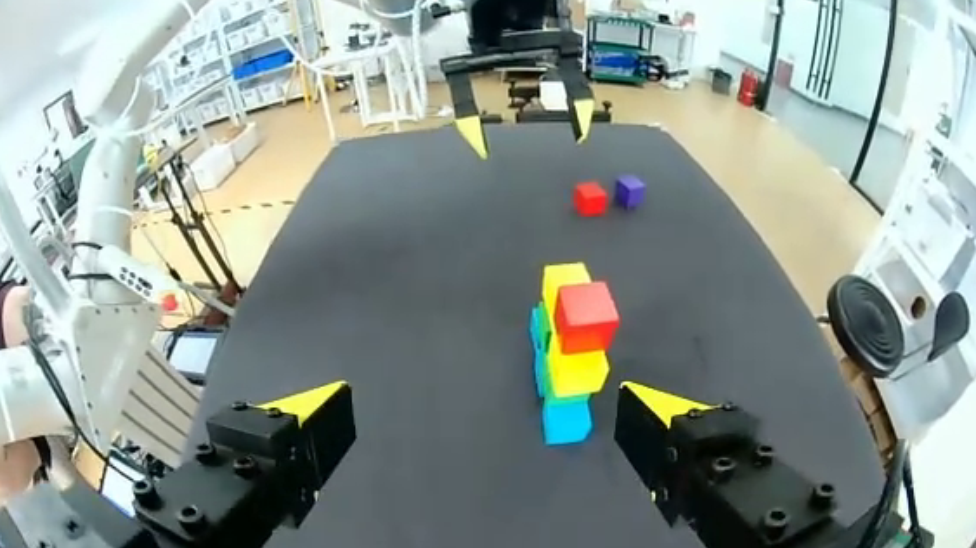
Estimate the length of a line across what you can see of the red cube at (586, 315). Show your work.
Actual span ≈ 4.0 cm
Opposite edges: (582, 283), (591, 352)
Apparent span = √((591 - 582)² + (352 - 283)²) = 70 px
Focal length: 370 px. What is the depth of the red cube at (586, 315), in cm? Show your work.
Depth = focal length × actual span / apparent span = 370 × 4.0 / 70 = 21.1 cm
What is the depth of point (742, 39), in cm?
338.2
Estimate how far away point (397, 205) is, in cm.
48.8
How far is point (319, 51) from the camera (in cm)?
348.8
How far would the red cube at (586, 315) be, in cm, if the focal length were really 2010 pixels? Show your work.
Depth = focal length × actual span / apparent span = 2010 × 4.0 / 70 = 114.9 cm
